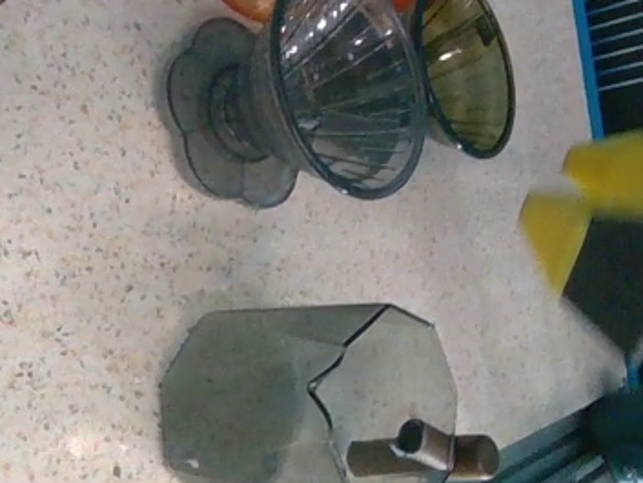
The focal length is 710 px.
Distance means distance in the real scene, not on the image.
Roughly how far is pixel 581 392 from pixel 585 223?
0.446 metres

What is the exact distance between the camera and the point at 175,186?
327mm

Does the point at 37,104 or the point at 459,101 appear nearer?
the point at 37,104

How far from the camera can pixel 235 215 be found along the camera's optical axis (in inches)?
13.90

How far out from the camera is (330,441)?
0.808 feet

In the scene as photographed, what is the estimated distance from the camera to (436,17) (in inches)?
15.91

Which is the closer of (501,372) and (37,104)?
(37,104)

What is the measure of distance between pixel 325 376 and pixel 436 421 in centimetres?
6.1

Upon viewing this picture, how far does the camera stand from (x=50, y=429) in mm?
271

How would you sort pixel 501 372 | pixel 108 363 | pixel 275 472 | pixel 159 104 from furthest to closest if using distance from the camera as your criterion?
1. pixel 501 372
2. pixel 159 104
3. pixel 108 363
4. pixel 275 472

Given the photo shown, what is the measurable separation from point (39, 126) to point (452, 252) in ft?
1.029

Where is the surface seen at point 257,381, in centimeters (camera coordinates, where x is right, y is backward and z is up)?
(-2.4, -27.3, -5.2)

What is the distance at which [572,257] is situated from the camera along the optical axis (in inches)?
10.28

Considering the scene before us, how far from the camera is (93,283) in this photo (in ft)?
0.954

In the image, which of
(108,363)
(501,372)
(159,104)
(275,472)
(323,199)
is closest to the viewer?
(275,472)

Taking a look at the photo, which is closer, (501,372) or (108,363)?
(108,363)

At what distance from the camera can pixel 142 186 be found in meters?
0.313

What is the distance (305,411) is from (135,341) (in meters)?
0.090

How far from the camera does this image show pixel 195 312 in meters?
0.329

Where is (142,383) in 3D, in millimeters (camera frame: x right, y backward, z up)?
(-76, -304, -60)

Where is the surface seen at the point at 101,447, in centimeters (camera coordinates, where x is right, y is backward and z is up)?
(-8.8, -28.7, -8.1)

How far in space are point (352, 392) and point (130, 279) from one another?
0.361ft

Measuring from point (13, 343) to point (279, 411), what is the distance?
10.1 cm
